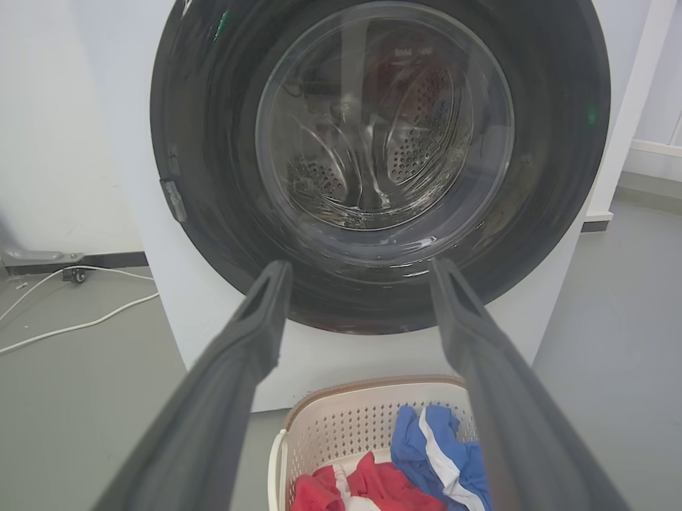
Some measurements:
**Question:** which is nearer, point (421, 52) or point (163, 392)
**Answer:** point (421, 52)

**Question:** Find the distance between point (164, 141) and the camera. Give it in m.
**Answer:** 0.358 m

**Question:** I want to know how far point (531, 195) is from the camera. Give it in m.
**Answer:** 0.402 m

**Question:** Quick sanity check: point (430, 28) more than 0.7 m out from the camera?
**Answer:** no

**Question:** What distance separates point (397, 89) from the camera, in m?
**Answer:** 0.398 m

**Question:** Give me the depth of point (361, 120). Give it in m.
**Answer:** 0.421 m

